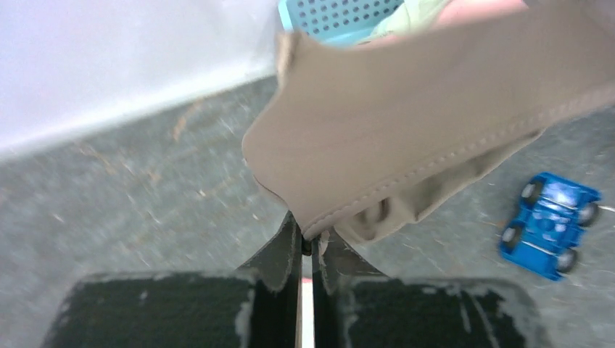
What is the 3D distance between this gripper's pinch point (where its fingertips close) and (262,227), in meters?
0.23

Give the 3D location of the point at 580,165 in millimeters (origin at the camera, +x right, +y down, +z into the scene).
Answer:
(298, -10, 344)

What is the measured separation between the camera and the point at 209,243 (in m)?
0.37

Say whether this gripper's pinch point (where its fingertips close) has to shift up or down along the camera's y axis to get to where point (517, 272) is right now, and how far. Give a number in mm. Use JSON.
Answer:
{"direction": "down", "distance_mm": 79}

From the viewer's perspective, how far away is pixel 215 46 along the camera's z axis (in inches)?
16.92

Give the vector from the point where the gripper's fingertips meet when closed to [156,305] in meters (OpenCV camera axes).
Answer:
(-0.014, -0.005, -0.118)

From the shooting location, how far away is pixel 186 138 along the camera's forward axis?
0.43 m

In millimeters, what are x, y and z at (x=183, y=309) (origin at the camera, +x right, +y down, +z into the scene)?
(-13, 14, 31)

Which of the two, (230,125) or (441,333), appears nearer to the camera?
(441,333)

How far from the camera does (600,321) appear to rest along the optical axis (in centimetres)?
28.6

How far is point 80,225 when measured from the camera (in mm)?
403

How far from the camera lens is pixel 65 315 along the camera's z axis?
0.103ft

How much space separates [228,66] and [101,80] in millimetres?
173

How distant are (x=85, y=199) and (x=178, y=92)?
195 mm

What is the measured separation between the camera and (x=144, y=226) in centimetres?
39.0

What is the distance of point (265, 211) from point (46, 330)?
0.925 feet

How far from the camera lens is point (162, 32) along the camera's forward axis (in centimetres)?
39.3

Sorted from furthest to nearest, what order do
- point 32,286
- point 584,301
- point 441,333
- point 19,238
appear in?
1. point 19,238
2. point 32,286
3. point 584,301
4. point 441,333

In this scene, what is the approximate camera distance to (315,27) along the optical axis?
43.8 cm

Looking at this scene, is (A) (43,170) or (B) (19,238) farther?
(A) (43,170)

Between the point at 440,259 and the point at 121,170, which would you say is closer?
the point at 440,259

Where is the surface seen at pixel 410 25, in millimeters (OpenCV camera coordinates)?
(129, -198, 411)

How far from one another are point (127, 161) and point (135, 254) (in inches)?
5.36

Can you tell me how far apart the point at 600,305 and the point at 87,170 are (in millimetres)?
617

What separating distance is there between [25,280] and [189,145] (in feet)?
0.84

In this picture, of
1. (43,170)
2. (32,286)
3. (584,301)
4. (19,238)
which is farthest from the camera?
(43,170)

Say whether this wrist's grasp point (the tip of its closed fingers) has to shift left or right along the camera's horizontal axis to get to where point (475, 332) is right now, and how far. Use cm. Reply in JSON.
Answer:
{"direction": "right", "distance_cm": 1.8}
